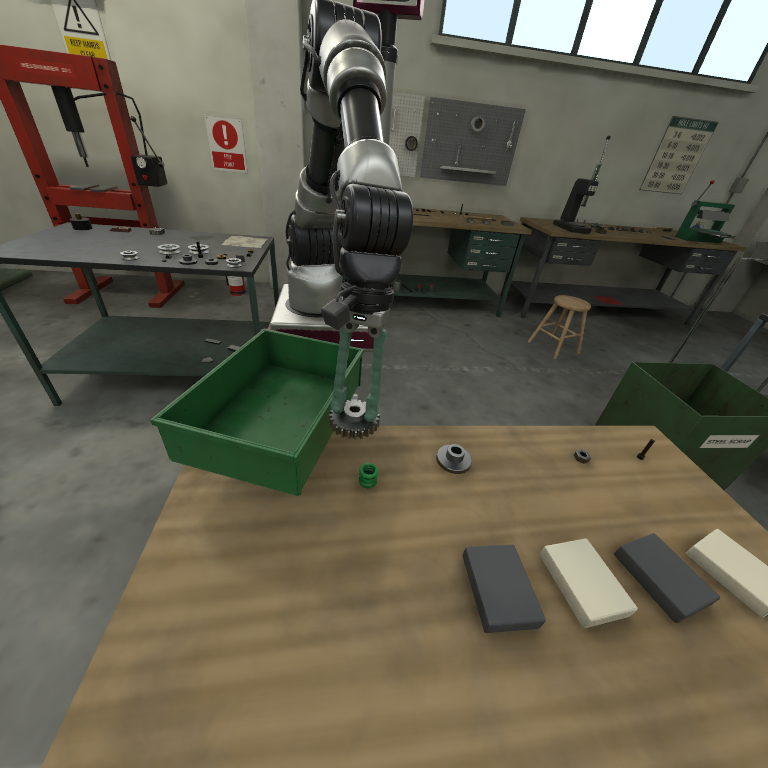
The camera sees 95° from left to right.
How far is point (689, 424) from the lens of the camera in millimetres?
1532

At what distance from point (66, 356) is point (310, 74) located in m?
2.269

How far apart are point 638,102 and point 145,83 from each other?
172.28 inches

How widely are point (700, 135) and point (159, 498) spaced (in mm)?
5494

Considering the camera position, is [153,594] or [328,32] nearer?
[328,32]

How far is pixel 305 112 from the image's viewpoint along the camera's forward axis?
121.25 inches

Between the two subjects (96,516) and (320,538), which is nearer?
(320,538)

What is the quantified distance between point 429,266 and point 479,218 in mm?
791

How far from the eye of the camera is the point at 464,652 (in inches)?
19.63

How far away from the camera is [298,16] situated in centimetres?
259.8

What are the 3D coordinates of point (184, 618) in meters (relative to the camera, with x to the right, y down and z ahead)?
(-0.286, 0.336, 0.501)

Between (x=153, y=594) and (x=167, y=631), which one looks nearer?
(x=167, y=631)

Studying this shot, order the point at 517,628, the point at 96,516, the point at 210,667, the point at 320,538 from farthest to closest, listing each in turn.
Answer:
the point at 96,516 → the point at 320,538 → the point at 517,628 → the point at 210,667

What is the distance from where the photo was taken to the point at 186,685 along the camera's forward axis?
0.442 m

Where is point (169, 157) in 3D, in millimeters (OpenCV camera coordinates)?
(-1944, -2053, 3167)

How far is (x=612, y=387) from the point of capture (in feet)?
9.040

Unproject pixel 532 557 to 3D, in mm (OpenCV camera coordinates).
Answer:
(266, 311, 626)

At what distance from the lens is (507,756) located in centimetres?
41.7

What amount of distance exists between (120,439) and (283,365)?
1557 millimetres

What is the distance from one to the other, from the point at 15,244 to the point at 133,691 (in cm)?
221.6

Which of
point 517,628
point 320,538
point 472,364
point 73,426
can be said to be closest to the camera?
point 517,628

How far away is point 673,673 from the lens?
1.645ft

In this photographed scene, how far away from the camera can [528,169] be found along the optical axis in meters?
3.519
